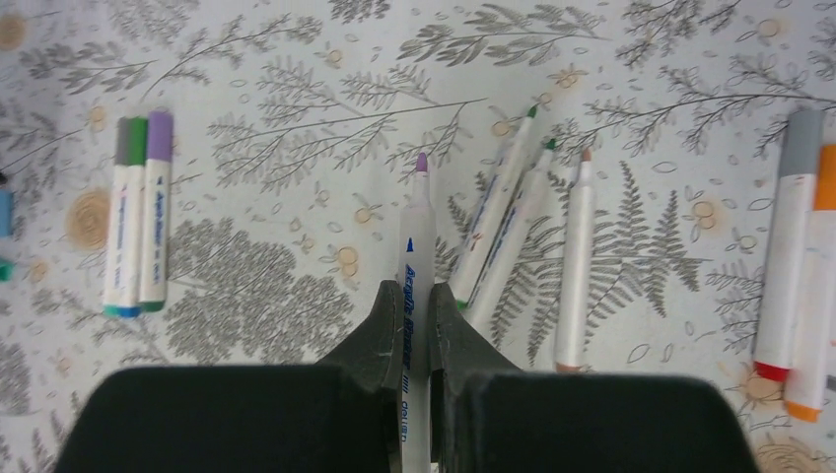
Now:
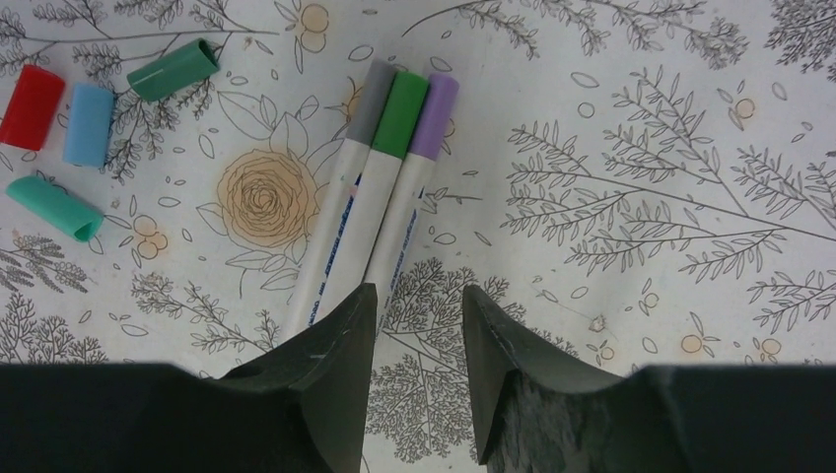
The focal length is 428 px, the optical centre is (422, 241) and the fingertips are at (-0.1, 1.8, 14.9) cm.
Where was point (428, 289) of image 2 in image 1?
[188, 241]
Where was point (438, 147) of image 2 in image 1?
[168, 153]
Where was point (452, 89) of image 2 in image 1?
[166, 118]
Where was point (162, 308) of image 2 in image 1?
[48, 310]
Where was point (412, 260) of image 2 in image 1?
[174, 226]
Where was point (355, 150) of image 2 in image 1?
[118, 170]
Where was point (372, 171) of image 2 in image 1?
[130, 179]
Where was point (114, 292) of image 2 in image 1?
[23, 308]
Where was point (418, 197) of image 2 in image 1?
[157, 183]
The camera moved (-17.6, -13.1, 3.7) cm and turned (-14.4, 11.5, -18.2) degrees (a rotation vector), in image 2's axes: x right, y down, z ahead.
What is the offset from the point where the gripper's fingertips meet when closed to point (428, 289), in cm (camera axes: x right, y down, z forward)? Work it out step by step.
Match in image 1: (188, 241)
Lens distortion: small
With the camera's turn undone = (188, 241) rotated by (14.4, -11.5, 18.2) degrees = (76, 18)
Parallax in x = 76 - 428 = -352 px
Pixels from centre = 76 - 422 = -346 px
Depth = (focal length * move right - pixels from centre * move ahead) / parallax = (428 * (-17.6) - (-346) * 3.7) / (-352) = (-7532.8 - (-1280.2)) / (-352) = -6252.6 / (-352) = 17.8 cm
Right of the camera = (x - centre x) * depth / focal length = (428 - 422) * 17.8 / 428 = 0.2 cm
Down from the camera = (y - centre y) * depth / focal length = (289 - 241) * 17.8 / 428 = 2.0 cm
From the fingertips = (right, down, depth) - fingertips = (0.2, 2.0, 17.8) - (-0.1, 1.8, 14.9) = (0.3, 0.2, 2.9) cm
Is that point where the fingertips would close? no
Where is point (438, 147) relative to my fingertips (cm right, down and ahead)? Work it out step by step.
Match in image 1: (168, 153)
Lens distortion: small
With the camera's turn undone = (168, 153) rotated by (14.4, -11.5, 18.2) degrees = (66, -111)
Parallax in x = 66 - 438 = -372 px
Pixels from centre = 66 - 422 = -356 px
Depth = (focal length * move right - pixels from centre * move ahead) / parallax = (428 * (-17.6) - (-356) * 3.7) / (-372) = (-7532.8 - (-1317.2)) / (-372) = -6215.6 / (-372) = 16.7 cm
Right of the camera = (x - centre x) * depth / focal length = (438 - 422) * 16.7 / 428 = 0.6 cm
Down from the camera = (y - centre y) * depth / focal length = (147 - 241) * 16.7 / 428 = -3.7 cm
From the fingertips = (right, down, depth) - fingertips = (0.6, -3.7, 16.7) - (-0.1, 1.8, 14.9) = (0.7, -5.5, 1.8) cm
Is that point where the fingertips would close? no
